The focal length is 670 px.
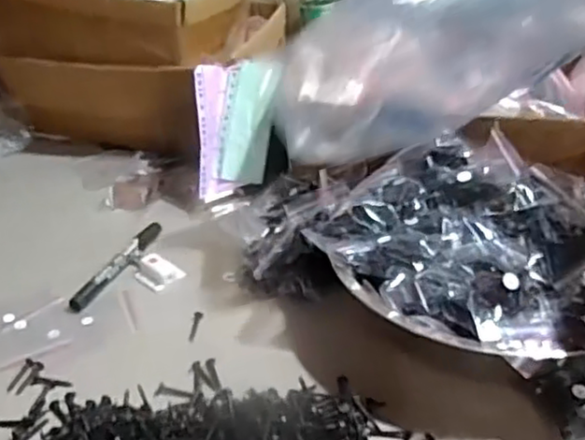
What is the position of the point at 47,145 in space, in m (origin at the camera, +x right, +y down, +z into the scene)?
(-0.321, -0.097, 0.877)

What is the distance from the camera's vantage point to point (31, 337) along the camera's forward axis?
0.558 metres

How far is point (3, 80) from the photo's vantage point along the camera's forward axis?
0.838 meters

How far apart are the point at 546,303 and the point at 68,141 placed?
2.170ft

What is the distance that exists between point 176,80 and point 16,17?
19.1cm

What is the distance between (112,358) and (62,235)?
20.8 cm

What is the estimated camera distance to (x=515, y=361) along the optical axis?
1.417 feet

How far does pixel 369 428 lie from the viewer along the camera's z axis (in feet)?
1.539

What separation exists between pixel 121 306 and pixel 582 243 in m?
0.376

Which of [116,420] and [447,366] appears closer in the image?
[116,420]

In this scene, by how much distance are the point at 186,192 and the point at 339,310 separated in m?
0.257

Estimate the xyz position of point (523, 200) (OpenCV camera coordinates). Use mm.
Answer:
(169, -14, 494)

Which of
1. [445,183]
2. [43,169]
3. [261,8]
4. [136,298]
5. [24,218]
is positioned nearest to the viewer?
[445,183]

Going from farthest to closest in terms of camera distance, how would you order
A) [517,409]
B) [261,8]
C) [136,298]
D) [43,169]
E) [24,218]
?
1. [261,8]
2. [43,169]
3. [24,218]
4. [136,298]
5. [517,409]

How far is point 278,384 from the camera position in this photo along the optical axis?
0.502m

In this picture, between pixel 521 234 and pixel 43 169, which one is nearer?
pixel 521 234

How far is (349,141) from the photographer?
566 millimetres

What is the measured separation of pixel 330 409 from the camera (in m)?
0.437

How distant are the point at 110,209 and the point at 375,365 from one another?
1.153 feet

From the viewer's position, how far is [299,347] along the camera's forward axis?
54.6 cm

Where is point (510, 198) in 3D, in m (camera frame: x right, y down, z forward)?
(0.161, -0.016, 0.501)

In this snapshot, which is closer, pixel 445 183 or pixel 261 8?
pixel 445 183

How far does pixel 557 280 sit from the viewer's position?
1.547 ft
